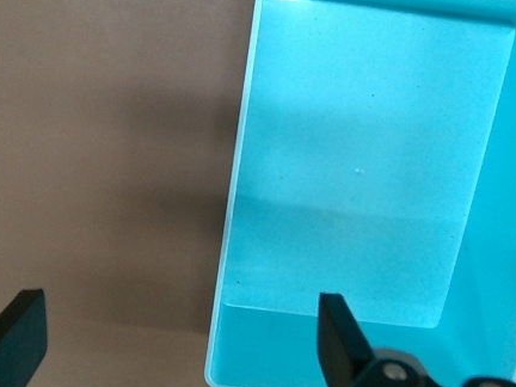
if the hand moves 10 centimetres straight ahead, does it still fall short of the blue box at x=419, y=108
Yes

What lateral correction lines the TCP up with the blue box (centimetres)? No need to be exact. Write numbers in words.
Right: nineteen centimetres

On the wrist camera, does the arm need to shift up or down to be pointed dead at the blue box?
Up

